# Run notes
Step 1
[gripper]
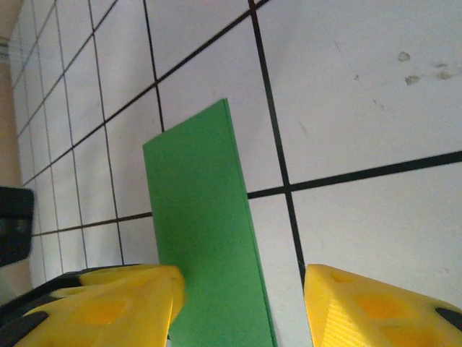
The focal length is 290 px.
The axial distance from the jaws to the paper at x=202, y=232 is 9 cm.
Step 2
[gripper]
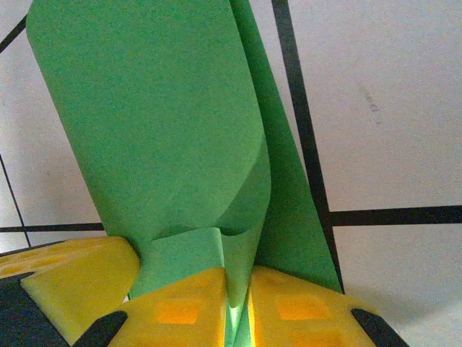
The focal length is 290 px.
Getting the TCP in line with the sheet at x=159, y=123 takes 3 cm to the left and 5 cm up.
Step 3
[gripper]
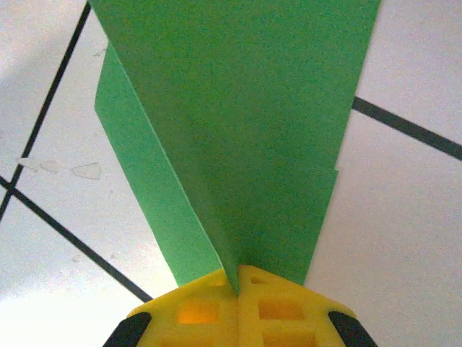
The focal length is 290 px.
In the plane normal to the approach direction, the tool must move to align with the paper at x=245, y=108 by 0 cm to the right and 5 cm up.
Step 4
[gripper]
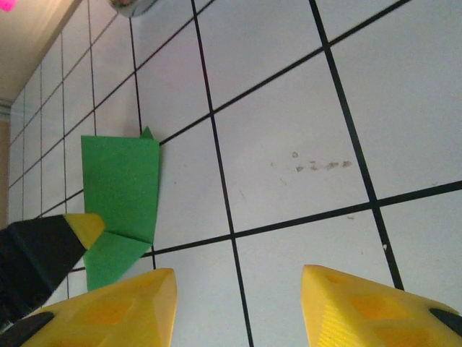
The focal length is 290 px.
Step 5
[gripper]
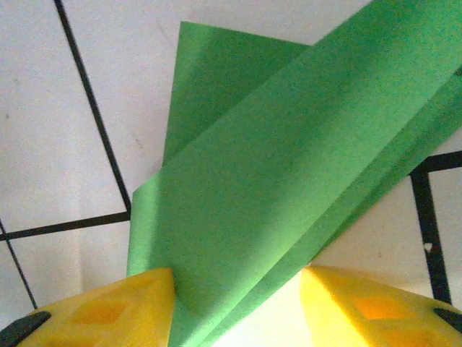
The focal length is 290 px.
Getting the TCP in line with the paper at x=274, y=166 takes 1 cm to the right and 4 cm up.
